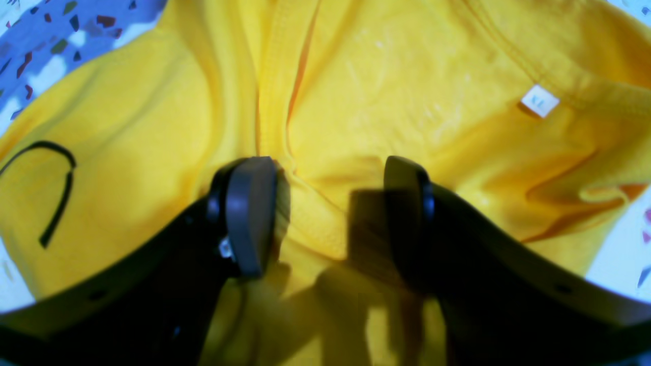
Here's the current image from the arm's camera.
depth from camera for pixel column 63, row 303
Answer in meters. About 0.051 m
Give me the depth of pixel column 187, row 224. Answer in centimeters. About 7.6 cm
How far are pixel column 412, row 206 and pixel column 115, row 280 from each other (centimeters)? About 7.7 cm
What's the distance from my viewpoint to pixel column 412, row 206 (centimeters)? About 8.6 cm
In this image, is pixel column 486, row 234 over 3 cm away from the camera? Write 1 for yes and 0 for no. 1
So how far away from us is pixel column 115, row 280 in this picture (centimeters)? About 5.8 cm
